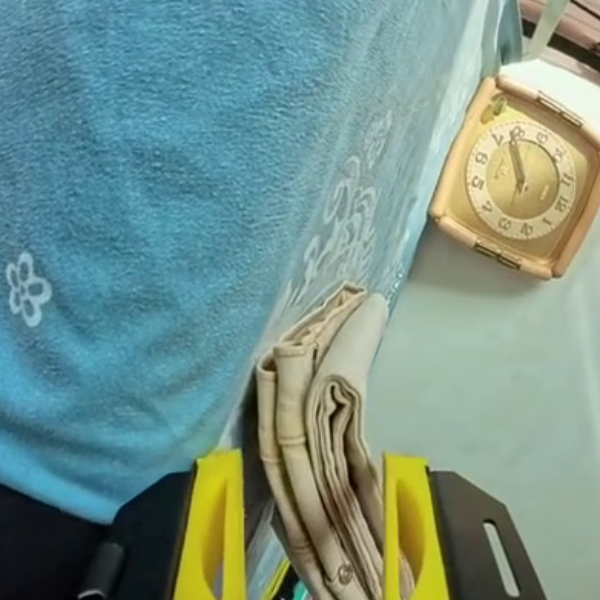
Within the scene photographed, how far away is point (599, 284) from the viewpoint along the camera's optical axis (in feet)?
4.479

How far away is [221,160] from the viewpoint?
182mm

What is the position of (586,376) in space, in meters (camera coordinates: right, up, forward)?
(1.068, -0.203, 1.393)

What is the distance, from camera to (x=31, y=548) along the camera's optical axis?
0.547ft

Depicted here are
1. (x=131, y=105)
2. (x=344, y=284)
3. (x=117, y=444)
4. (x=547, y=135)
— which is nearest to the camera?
(x=131, y=105)

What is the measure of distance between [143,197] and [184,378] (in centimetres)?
9.1

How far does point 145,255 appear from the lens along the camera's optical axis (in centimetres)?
17.9

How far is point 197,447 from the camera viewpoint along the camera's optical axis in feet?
0.775

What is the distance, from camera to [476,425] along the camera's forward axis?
1.542 m

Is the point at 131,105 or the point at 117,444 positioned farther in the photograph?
the point at 117,444

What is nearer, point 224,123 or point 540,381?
point 224,123

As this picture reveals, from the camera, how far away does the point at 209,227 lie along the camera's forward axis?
7.50 inches

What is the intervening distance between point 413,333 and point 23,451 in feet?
4.978

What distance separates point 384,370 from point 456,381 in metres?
0.281

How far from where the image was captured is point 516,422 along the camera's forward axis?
1.488 meters

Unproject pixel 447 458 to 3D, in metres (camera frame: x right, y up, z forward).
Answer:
(0.602, -0.604, 1.585)

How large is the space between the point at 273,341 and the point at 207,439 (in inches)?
4.33
